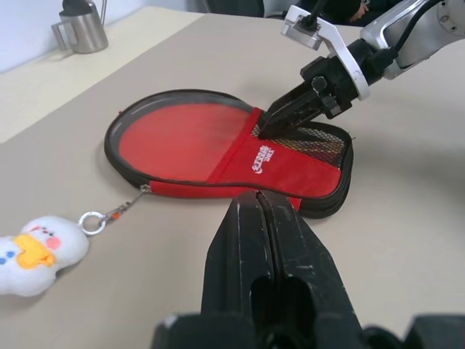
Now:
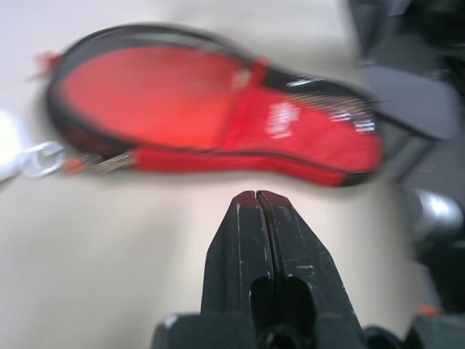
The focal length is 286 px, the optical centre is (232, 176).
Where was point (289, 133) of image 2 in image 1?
moved
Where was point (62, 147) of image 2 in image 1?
hidden
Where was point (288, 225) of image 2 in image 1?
on the gripper
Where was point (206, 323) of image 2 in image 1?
on the gripper
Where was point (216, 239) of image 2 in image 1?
on the gripper
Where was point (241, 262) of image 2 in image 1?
on the gripper
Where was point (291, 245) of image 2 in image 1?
on the gripper
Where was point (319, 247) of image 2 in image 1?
on the gripper
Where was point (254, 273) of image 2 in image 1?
on the gripper
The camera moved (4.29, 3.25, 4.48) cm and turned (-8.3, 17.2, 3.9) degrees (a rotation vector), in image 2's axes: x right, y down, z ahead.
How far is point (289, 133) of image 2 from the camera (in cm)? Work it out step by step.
Same point in image 1: it moved, so can't triangulate
Estimated depth ≈ 22.7 cm
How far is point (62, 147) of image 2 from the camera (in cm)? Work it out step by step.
Same point in image 1: hidden, so can't triangulate
Estimated depth ≈ 21.2 cm
